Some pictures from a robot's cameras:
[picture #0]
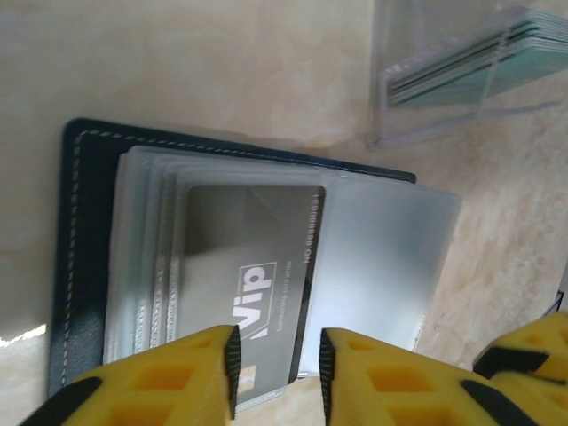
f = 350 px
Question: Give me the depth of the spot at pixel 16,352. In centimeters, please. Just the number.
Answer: 9.3

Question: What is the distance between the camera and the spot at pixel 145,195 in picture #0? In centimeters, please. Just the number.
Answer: 9.6

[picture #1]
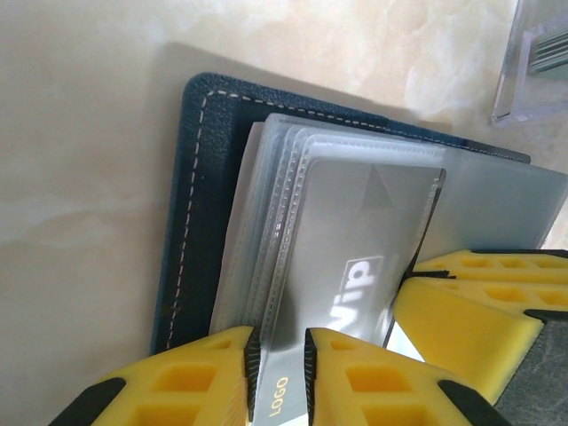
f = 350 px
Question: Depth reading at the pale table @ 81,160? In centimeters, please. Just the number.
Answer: 6.5

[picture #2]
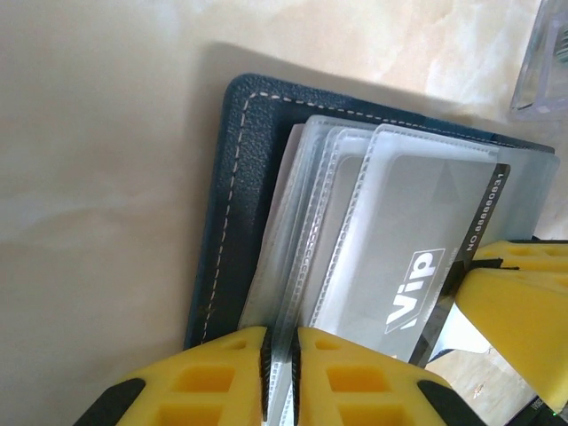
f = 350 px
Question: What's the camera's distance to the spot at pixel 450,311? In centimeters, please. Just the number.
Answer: 13.5

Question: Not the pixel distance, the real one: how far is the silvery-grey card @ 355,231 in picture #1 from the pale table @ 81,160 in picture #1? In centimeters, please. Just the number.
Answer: 6.9

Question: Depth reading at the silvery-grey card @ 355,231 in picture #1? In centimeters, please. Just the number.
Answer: 9.8

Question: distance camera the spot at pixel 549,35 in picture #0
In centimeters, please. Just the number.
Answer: 11.7

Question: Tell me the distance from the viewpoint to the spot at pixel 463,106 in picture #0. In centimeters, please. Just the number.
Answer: 20.8

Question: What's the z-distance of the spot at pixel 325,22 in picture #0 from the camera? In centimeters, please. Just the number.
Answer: 12.9

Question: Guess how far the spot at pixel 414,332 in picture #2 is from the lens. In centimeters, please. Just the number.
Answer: 12.4

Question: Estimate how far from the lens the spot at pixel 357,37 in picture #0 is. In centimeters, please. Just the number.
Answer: 14.1

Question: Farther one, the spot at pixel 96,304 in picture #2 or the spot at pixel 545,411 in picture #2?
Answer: spot at pixel 545,411 in picture #2

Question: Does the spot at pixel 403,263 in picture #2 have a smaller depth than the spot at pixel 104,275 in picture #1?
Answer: No.

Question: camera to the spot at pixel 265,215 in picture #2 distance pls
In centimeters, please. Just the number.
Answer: 7.8

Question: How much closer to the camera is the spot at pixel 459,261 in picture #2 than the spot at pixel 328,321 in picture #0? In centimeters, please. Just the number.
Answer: 2.9

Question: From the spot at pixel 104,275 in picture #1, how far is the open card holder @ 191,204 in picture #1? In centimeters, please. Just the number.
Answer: 2.4

